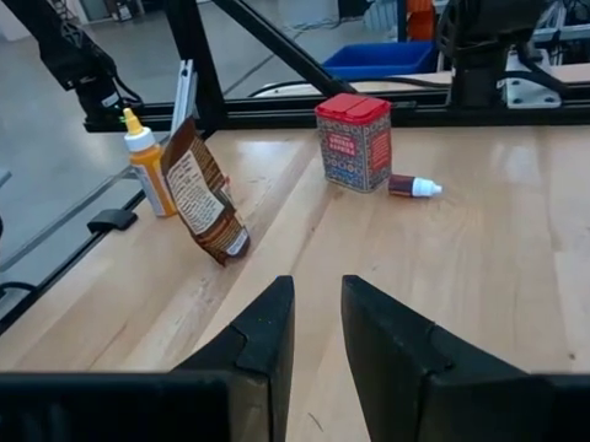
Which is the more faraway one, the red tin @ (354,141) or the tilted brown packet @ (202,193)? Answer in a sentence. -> Comparing how far the red tin @ (354,141) and the tilted brown packet @ (202,193) are from the camera, the farther is the red tin.
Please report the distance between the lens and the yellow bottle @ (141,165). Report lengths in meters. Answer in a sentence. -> The camera is separated from the yellow bottle @ (141,165) by 0.399 metres.
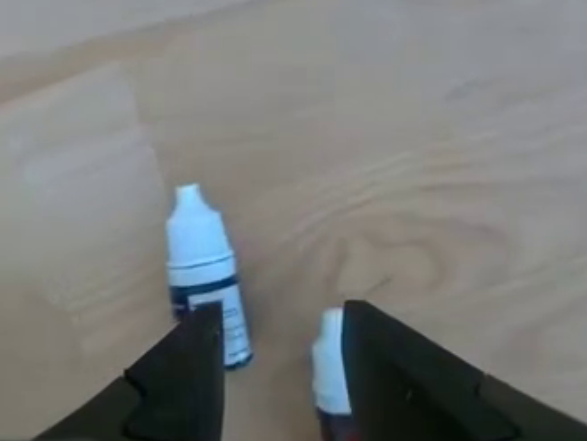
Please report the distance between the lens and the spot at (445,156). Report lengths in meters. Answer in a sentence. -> The camera is separated from the spot at (445,156) by 0.166 metres.
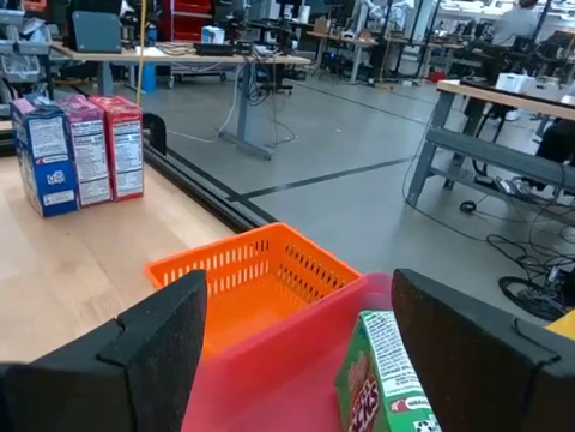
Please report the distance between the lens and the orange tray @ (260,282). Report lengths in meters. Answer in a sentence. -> The camera is separated from the orange tray @ (260,282) by 0.389 metres.
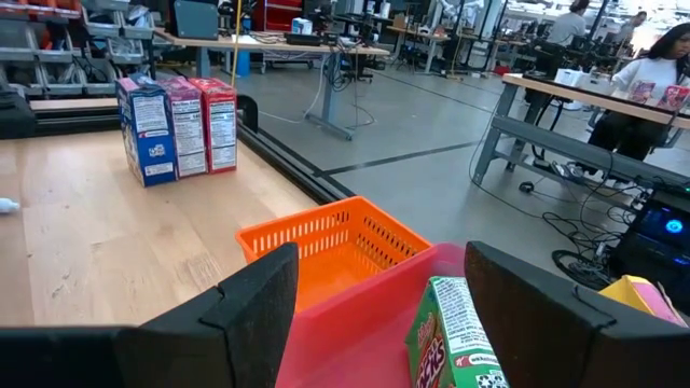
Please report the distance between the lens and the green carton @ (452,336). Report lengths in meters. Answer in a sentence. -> The camera is separated from the green carton @ (452,336) by 0.210 metres.
